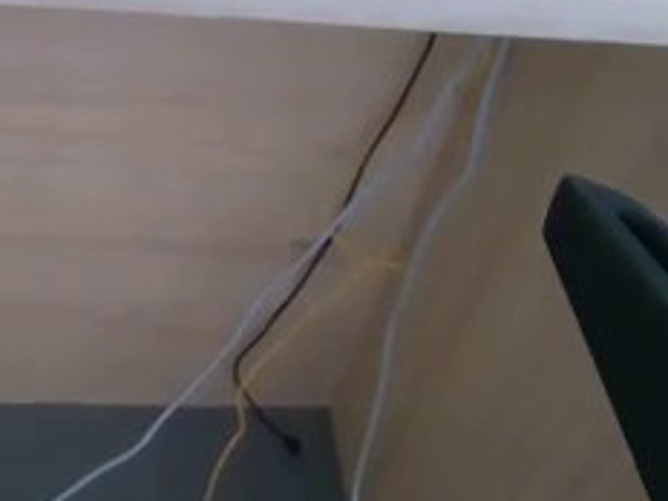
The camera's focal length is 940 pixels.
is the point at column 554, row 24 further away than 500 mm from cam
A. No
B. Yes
A
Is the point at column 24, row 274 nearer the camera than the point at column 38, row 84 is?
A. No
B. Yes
A
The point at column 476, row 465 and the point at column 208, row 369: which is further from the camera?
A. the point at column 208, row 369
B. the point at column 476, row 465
A
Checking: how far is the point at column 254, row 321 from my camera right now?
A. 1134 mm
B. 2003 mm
A
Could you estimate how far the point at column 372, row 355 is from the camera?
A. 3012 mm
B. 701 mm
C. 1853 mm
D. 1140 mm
D
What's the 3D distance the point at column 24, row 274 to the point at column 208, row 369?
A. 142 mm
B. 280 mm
B
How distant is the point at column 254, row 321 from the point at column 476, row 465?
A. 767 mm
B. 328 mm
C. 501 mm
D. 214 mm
B
